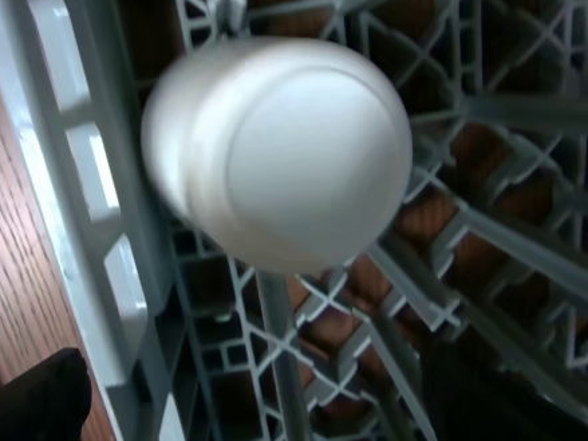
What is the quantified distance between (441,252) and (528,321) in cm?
7.2

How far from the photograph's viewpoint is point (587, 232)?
0.237 m

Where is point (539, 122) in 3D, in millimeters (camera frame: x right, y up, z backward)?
(92, 37, -174)

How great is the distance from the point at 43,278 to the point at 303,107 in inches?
7.07

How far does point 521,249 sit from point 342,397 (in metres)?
0.129

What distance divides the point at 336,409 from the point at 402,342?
0.220ft

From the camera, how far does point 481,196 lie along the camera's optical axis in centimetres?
22.1

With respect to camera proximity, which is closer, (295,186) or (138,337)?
(295,186)

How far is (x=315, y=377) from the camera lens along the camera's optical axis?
0.243 m

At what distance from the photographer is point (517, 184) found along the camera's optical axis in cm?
23.0

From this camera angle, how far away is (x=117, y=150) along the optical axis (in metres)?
0.152

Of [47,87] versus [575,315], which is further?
[575,315]

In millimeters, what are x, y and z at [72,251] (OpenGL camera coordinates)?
(-64, -9, -119)

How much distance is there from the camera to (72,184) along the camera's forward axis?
0.123m

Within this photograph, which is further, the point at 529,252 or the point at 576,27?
the point at 576,27

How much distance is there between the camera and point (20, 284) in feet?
0.714

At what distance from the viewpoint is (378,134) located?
12.3 centimetres

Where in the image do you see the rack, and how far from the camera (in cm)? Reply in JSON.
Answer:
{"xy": [71, 241], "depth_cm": 11.9}
